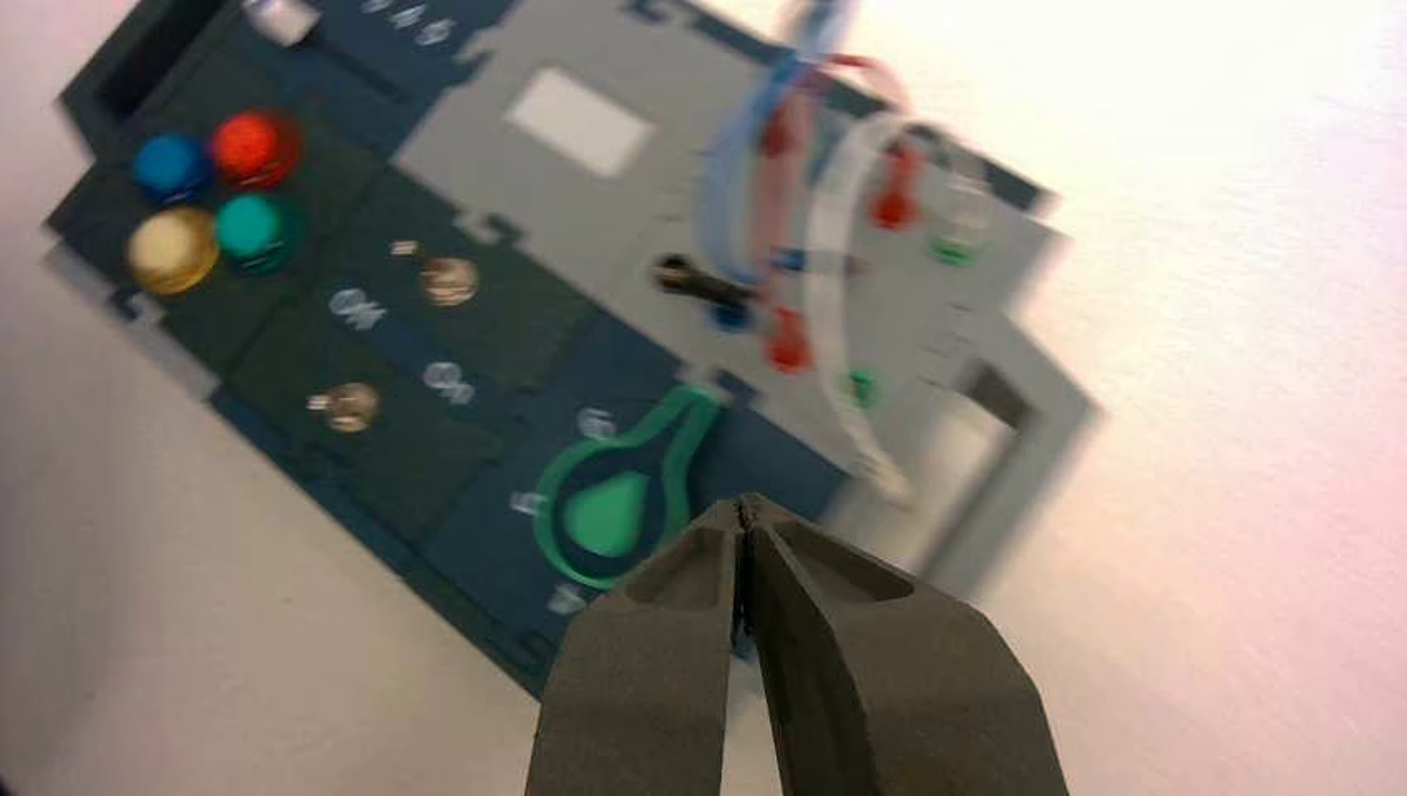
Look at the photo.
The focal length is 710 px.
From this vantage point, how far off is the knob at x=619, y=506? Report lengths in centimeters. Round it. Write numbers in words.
twenty centimetres
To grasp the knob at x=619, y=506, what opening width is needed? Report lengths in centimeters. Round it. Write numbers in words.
two centimetres
